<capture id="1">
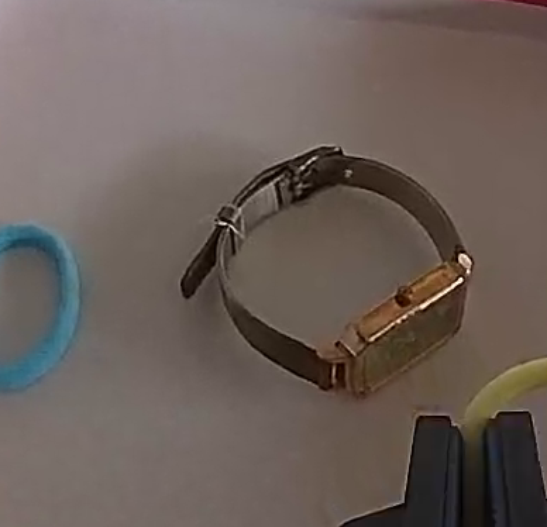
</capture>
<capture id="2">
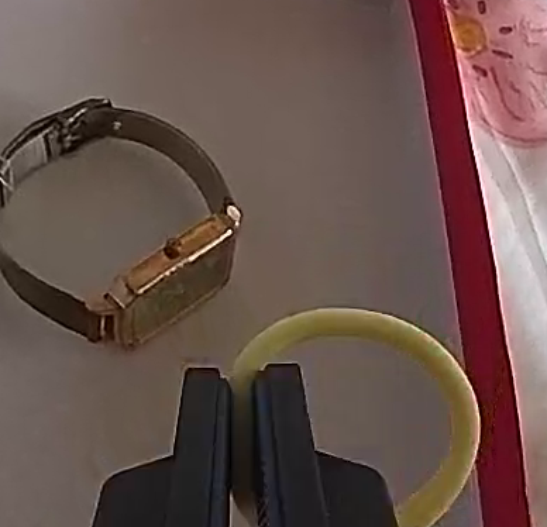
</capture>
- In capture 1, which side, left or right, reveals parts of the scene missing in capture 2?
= left
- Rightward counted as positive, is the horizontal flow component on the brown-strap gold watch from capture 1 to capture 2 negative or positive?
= negative
